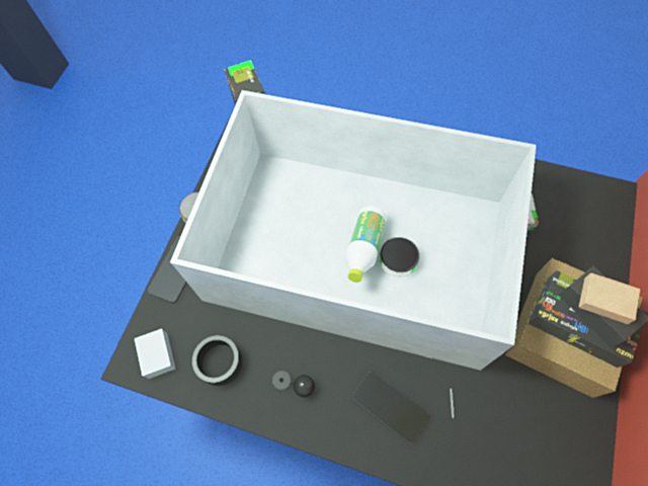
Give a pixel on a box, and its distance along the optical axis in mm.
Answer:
(610, 298), 836 mm

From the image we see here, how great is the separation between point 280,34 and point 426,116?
2.607 feet

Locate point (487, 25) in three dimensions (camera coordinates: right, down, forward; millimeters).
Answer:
(746, -991, 2290)

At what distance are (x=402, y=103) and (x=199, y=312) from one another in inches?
55.52

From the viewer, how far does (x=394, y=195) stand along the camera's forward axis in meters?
1.181

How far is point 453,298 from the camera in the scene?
1072 millimetres

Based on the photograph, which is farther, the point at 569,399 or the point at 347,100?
the point at 347,100

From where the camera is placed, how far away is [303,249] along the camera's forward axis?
3.715 ft

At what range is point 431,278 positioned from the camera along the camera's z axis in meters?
1.092

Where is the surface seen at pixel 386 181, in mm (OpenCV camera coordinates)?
(149, -146, 1198)

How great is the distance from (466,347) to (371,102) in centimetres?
146.5

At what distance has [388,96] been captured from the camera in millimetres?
2142

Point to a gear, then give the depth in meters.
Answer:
[285,383], 1.006 meters

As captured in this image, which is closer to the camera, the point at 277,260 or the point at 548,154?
the point at 277,260

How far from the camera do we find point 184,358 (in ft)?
3.420

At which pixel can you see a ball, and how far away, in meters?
[304, 386], 0.969 meters

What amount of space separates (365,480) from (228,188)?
1012 mm

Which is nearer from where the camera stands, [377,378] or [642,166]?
[377,378]

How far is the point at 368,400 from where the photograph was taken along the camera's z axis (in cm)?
98.7

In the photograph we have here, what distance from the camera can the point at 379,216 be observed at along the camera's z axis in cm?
108.9
